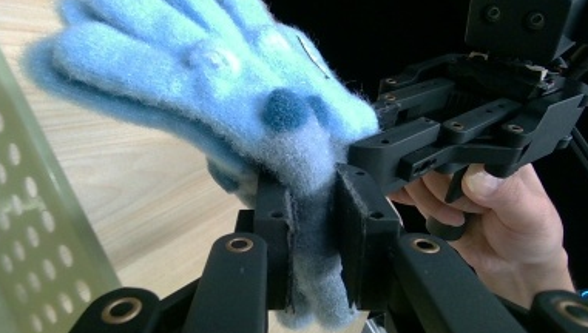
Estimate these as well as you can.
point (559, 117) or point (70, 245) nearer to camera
point (70, 245)

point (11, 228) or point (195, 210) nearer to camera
point (11, 228)

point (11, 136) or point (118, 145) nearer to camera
point (11, 136)

